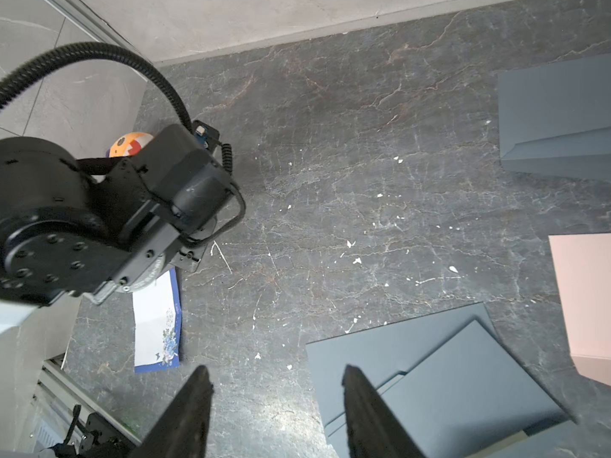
Q1. Could you work out how far sideways the hand has to go to line up with the grey sheet at (467,398)? Roughly is fine.
A1. 20 cm to the right, approximately.

Q2. Give the along-axis distance from the fingertip plane to the grey sheet at (467,398). Roughly is fine.
A2. Roughly 13 cm.

Q3. Up or down in my own frame, to aim at the grey sheet at (467,398)?
A3. Needs to go down.

